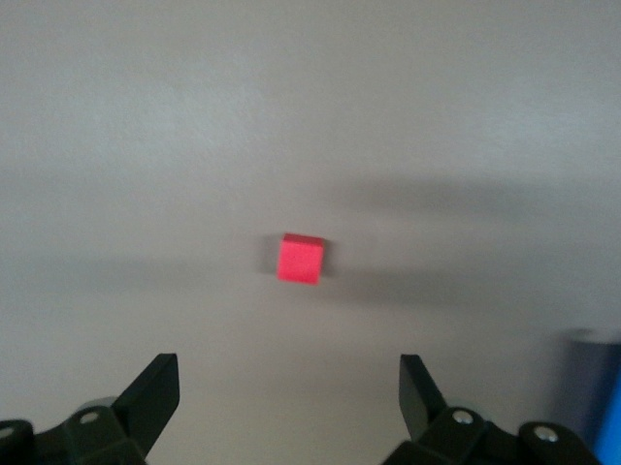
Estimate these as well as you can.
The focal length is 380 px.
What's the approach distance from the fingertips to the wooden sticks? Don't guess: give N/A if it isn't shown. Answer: N/A
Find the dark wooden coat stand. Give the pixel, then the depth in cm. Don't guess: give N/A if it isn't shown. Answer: N/A
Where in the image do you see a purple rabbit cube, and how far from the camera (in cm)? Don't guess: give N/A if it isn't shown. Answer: N/A
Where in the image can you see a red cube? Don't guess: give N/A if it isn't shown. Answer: (x=300, y=259)
